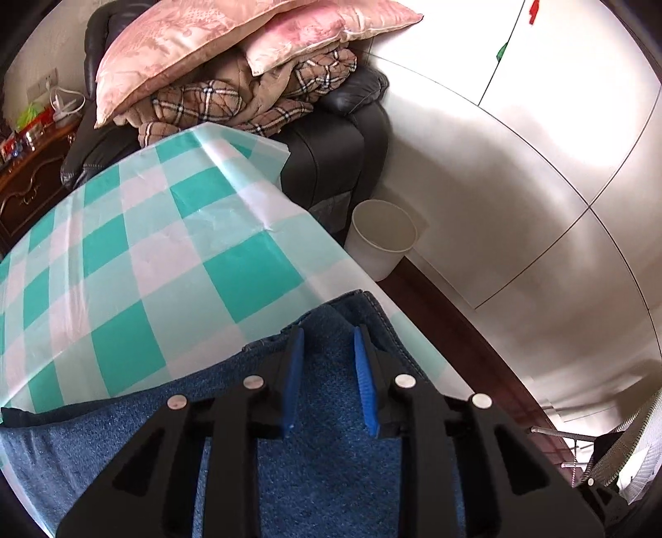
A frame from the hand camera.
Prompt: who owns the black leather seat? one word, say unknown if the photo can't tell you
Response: Unknown

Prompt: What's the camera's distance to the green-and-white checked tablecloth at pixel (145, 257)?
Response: 6.6 inches

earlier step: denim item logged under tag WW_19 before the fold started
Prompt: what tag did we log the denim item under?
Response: Tag WW_19

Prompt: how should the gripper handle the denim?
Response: Pinch a raised fold gently between both fingertips and lift slowly so it doesn't slip or drag the cover under it.

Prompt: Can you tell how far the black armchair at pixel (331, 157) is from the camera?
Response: 23.3 inches

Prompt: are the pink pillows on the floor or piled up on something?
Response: They're piled on top of blankets on the black seat.

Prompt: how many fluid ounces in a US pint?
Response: There are 16 US fluid ounces in a US pint.

